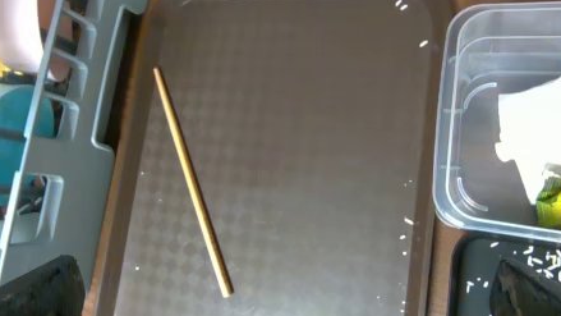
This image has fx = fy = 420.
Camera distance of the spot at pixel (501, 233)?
0.306 meters
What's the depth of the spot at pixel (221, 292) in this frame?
0.377 meters
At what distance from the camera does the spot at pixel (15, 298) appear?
0.074 meters
